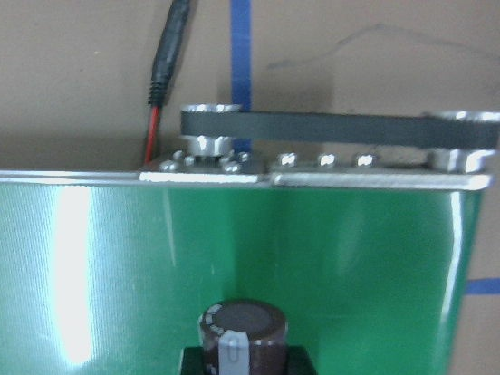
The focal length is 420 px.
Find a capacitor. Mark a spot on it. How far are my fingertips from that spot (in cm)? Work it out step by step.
Where the fingertips would meet: at (243, 372), depth ~ 16.0 cm
Capacitor: at (243, 331), depth ~ 13.7 cm
Forward = object depth - fingertip depth = 13.7 - 16.0 = -2.3 cm
Right of the fingertips ~ -0.2 cm
Down from the fingertips ~ -2.2 cm
Straight-line distance = sqrt(forward**2 + right**2 + down**2) = sqrt((-2.3)**2 + (-0.2)**2 + (-2.2)**2) = 3.2 cm
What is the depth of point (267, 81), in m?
0.21
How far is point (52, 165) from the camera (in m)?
0.23
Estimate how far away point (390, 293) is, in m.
0.17
